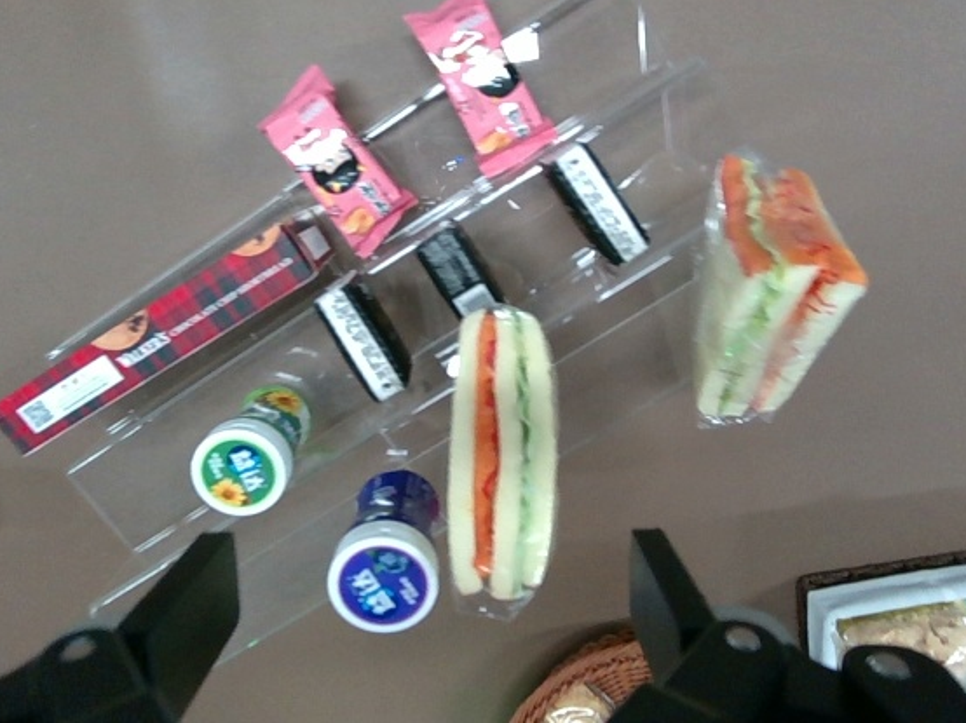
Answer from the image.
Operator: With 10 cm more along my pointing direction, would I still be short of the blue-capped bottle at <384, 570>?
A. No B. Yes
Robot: B
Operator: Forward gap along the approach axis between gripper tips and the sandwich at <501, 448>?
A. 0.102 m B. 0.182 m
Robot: B
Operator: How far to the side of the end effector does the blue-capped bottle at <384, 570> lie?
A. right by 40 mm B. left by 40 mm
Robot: B
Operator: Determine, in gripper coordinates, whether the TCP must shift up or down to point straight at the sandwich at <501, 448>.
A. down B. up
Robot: A
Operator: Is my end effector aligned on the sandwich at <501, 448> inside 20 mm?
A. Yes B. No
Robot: B
